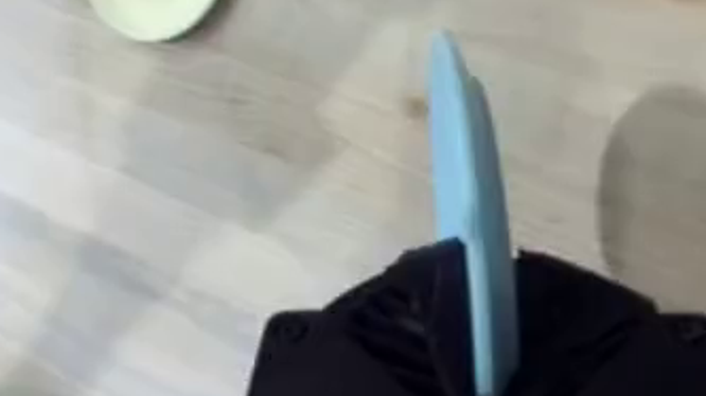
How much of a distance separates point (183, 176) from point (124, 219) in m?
0.054

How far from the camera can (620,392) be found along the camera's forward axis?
12.7 cm

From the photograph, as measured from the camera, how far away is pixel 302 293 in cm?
44.4

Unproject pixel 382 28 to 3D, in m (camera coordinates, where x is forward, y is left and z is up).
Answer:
(0.413, -0.016, 0.089)

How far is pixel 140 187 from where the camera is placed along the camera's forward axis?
50.3 cm

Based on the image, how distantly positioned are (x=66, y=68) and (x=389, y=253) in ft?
0.840

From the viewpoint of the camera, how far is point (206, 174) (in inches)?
18.76

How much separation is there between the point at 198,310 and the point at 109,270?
7.3cm

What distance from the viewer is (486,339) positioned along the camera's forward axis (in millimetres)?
146

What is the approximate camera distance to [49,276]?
0.545 metres

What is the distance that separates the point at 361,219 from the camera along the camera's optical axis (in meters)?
0.423

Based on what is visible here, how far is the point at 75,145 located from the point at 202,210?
109 mm

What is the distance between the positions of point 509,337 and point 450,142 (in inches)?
2.08

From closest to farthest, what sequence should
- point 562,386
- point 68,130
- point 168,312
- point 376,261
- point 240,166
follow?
point 562,386, point 376,261, point 240,166, point 168,312, point 68,130

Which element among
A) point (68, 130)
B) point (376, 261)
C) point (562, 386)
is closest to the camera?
point (562, 386)

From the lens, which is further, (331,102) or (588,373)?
(331,102)

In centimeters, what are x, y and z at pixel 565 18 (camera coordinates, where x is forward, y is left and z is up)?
(36.2, -10.1, 8.7)

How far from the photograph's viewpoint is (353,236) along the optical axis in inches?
16.78

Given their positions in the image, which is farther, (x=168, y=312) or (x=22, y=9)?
(x=22, y=9)

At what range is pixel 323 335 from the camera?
0.487 feet

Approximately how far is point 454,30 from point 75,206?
0.919 feet

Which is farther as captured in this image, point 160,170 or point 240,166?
point 160,170

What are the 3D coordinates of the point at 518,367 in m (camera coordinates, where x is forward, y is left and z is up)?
(0.143, -0.031, -0.032)
